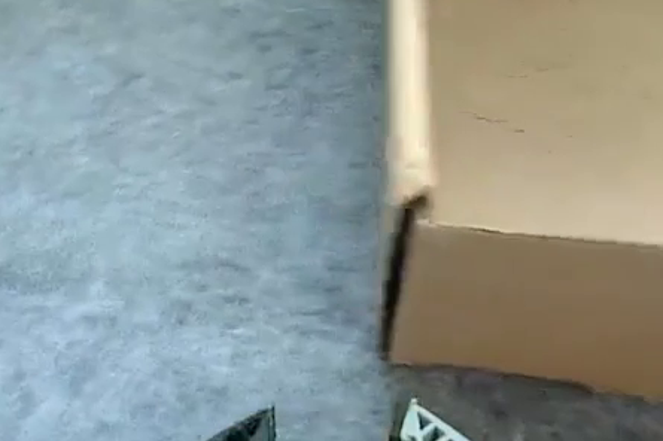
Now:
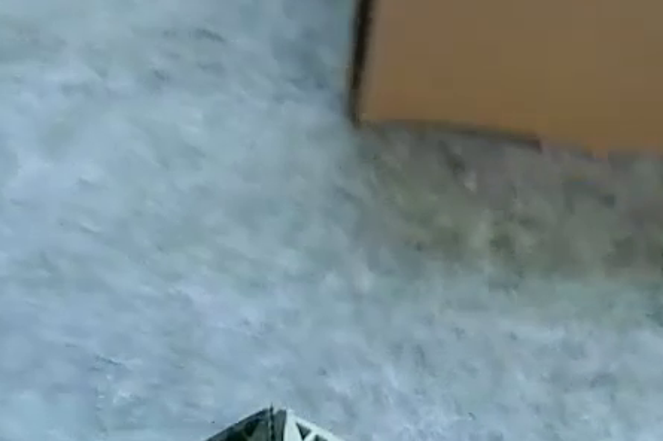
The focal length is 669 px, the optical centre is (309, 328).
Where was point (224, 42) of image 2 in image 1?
[251, 275]
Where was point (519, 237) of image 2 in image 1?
out of view
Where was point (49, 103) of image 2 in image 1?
[69, 337]
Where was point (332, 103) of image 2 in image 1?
[362, 338]
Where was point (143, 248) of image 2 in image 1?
out of view
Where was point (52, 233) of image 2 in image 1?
out of view
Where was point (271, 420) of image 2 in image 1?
on the gripper
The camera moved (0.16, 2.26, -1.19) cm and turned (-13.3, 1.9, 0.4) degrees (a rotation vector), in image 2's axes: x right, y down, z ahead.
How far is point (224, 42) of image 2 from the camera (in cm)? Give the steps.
Match in image 1: (251, 275)
Lens distortion: small
With the camera's turn undone = (251, 275) rotated by (13.3, -1.9, -0.4) degrees = (224, 113)
Parallax in y = 113 - 42 = 71 px
Pixels from centre = 113 - 328 = -215 px
Depth = (focal length · move down - pixels from centre · move ahead) / parallax = (669 · 2.26 - (-215) · (-1.19)) / 71 = (1511.94 - 255.85) / 71 = 1256.09 / 71 = 17.7 cm
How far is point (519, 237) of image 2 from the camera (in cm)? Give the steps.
Match in image 1: out of view, so can't triangulate
Depth ≈ 16.3 cm
